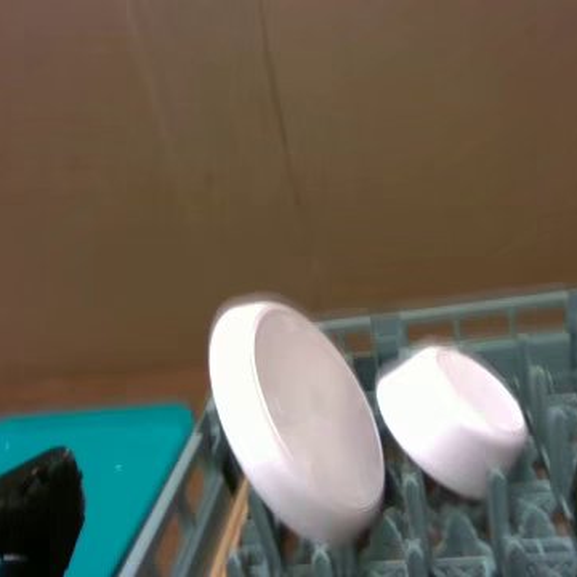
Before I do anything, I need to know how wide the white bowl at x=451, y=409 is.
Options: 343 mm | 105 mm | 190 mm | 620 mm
105 mm
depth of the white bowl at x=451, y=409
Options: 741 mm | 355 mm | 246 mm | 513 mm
355 mm
